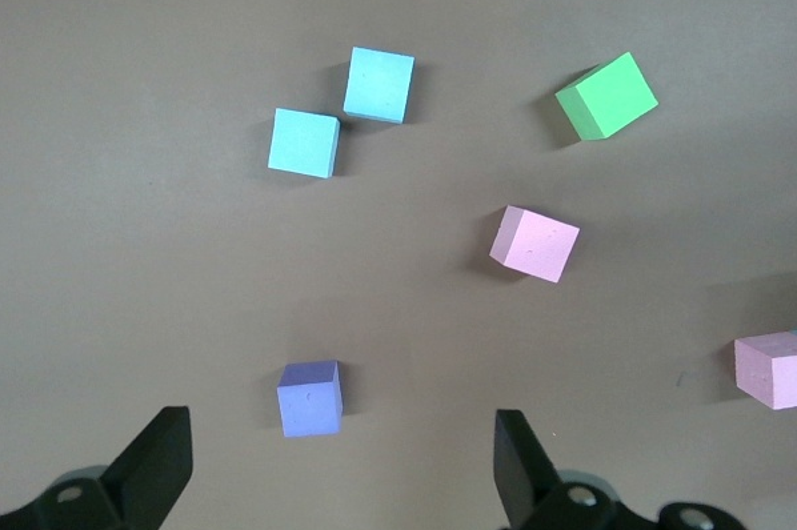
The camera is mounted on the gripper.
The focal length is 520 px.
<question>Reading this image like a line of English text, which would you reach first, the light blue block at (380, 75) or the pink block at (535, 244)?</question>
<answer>the light blue block</answer>
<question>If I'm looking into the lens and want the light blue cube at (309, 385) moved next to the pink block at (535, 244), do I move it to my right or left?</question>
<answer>left</answer>
